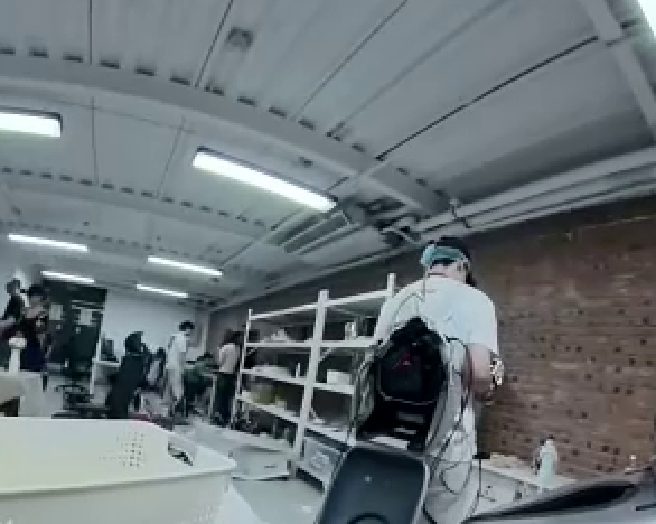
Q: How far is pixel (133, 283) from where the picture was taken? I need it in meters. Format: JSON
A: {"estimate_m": 4.50}
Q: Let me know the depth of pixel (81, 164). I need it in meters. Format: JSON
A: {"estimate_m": 2.96}
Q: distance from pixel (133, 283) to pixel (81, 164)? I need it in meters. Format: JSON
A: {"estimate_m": 2.11}
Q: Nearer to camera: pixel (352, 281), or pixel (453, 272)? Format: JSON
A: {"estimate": "pixel (453, 272)"}
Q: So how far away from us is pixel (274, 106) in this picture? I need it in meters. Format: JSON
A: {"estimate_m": 2.50}
